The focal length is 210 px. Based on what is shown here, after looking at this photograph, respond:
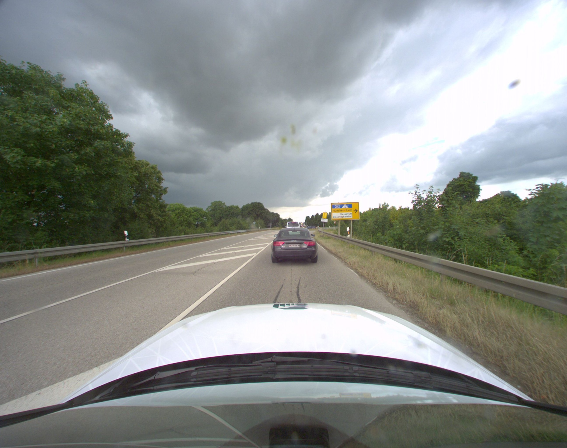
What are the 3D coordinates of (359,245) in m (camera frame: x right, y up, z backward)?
(3.33, -1.05, -9.75)

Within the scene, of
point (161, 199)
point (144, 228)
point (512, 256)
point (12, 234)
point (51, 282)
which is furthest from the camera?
point (161, 199)

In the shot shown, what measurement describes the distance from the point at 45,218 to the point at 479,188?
1401 inches

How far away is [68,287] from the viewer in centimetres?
542

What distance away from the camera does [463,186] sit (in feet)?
74.7

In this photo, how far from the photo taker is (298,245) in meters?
7.59

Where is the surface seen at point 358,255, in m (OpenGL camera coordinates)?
(2.88, -1.31, -8.58)

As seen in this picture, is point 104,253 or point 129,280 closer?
point 129,280

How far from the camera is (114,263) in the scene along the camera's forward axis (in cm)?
871

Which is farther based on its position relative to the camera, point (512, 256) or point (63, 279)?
point (63, 279)

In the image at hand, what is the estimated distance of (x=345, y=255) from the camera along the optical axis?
9150 mm

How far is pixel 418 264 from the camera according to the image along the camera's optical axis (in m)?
5.09

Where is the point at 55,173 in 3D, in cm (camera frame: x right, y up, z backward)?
(-1048, 219, -957)

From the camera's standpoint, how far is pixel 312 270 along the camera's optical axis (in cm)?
694

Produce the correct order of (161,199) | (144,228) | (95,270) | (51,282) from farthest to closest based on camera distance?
(161,199) > (144,228) > (95,270) > (51,282)

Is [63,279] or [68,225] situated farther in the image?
[68,225]

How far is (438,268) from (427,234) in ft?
12.8

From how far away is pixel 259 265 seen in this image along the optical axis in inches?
314

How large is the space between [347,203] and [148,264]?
14.9m

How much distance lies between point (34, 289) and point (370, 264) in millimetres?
8865

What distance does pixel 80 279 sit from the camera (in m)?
6.09

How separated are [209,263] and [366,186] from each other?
560 inches

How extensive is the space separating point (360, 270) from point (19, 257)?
37.5ft
